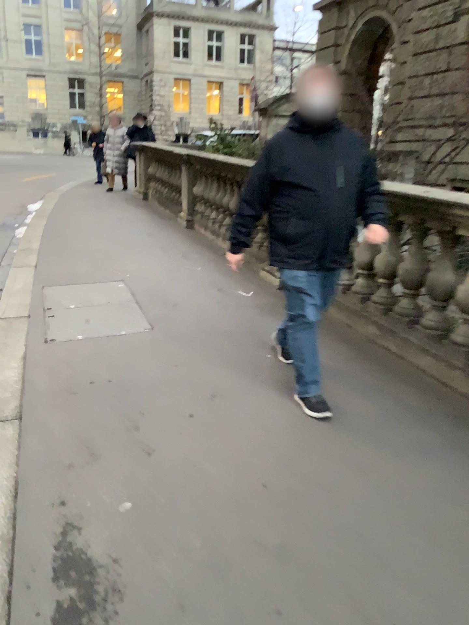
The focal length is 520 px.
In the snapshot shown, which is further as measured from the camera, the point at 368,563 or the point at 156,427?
the point at 156,427

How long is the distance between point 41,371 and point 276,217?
1.65m

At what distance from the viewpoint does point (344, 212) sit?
2.61 metres

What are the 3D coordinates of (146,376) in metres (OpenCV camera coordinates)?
(-0.51, 0.41, 3.02)

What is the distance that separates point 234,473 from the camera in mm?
2191

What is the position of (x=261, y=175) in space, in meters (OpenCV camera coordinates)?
(0.14, -0.67, 2.66)

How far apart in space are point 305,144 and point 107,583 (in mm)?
2079

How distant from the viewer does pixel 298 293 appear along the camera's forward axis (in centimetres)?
269

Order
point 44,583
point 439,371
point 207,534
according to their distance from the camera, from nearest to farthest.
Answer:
point 44,583, point 207,534, point 439,371

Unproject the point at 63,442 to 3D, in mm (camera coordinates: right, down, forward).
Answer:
(-785, 629, 2383)

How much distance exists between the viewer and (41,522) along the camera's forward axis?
6.23 feet

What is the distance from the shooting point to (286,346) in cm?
291

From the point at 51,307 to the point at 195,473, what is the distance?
243cm

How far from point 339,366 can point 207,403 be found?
0.95 meters

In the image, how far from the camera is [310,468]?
87.9 inches

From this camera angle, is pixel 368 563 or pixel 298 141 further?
pixel 298 141

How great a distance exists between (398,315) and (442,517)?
1669 millimetres

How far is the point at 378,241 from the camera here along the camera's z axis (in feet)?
11.8

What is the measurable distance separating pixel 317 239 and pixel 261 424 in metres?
0.97

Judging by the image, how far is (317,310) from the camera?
2828 mm

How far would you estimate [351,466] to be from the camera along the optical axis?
225 cm

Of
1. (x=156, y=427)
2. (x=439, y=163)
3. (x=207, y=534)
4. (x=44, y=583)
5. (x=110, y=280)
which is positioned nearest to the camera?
(x=44, y=583)
